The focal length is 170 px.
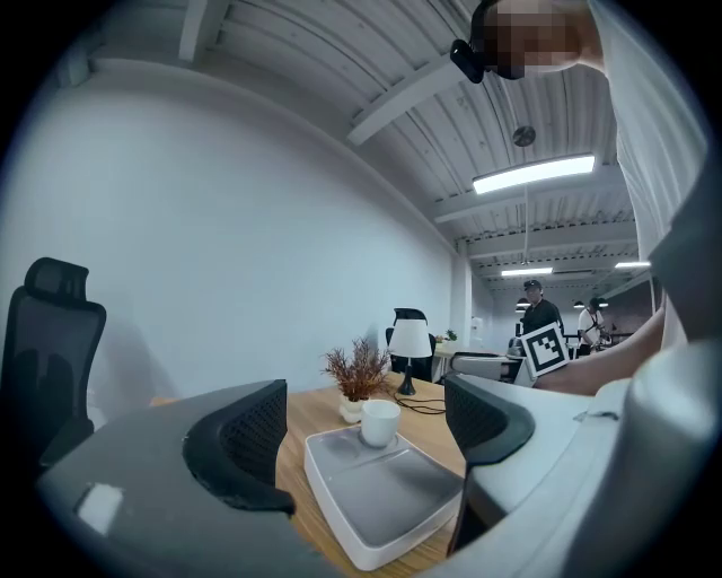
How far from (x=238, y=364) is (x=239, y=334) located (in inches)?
7.05

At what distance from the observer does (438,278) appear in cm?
261.6

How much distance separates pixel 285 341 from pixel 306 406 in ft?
1.976

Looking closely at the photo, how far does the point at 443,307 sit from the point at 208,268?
3035 mm

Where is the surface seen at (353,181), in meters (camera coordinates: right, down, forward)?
(-0.104, -1.026, 1.444)

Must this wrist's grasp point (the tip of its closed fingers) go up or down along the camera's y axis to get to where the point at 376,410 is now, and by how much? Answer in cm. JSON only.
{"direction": "down", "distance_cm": 21.1}

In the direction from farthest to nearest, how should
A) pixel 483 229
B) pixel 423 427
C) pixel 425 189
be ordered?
pixel 483 229, pixel 425 189, pixel 423 427

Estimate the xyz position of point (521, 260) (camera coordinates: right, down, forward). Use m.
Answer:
(4.044, -0.768, 3.441)

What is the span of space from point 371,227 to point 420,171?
3.519 feet

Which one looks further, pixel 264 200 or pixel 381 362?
pixel 264 200

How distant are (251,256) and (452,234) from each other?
335.4 centimetres

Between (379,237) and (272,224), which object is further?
(379,237)

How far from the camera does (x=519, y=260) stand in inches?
136.42

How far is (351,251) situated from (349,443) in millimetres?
1308

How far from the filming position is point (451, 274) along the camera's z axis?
10.128 ft

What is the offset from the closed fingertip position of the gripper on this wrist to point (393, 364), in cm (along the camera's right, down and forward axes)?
(25.2, 62.5, 136.5)

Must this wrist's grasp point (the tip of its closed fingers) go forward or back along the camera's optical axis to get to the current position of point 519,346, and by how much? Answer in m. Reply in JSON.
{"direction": "forward", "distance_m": 0.112}

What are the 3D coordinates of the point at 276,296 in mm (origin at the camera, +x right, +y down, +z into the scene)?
(-552, 40, 1003)

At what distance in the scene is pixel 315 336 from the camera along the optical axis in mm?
1177

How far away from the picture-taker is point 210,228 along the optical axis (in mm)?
731

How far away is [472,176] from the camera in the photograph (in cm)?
167.1

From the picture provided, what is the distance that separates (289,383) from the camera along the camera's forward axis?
3.362ft

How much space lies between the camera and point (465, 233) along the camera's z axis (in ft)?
9.863

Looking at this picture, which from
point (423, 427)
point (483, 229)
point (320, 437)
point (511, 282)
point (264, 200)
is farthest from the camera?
point (511, 282)

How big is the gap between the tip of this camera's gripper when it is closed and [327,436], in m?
0.321

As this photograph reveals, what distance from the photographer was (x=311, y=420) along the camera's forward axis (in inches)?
17.34

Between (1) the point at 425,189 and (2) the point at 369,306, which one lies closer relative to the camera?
(2) the point at 369,306
